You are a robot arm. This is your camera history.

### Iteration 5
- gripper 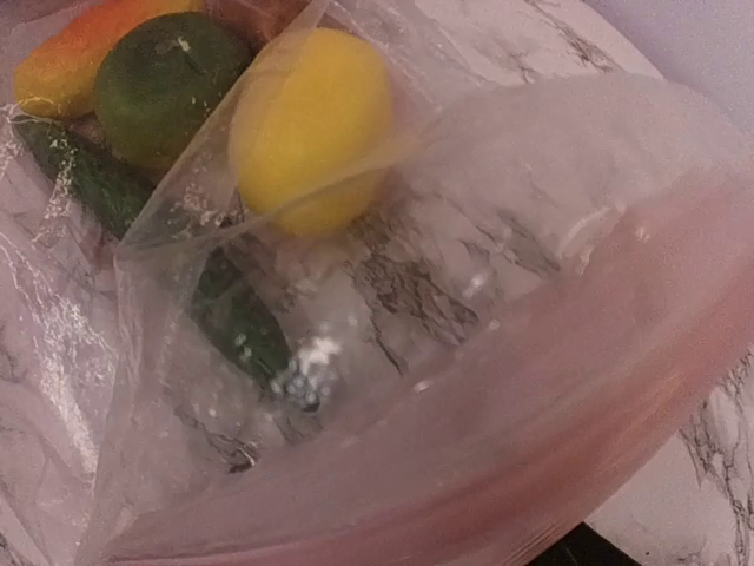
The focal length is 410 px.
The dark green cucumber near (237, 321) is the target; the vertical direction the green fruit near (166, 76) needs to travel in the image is down.
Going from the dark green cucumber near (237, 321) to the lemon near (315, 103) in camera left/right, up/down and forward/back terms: 1 inch right, 3 inches up and 1 inch back.
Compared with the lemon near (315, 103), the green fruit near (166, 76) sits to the left in the photo.

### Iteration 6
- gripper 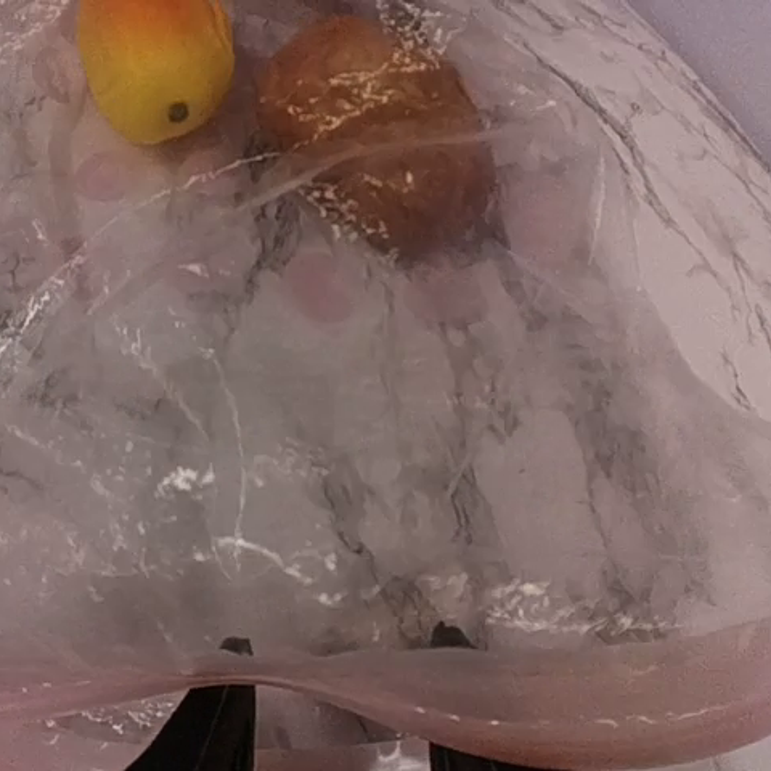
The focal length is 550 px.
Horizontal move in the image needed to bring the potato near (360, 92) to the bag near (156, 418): left.
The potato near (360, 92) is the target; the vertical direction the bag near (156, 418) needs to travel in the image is up.
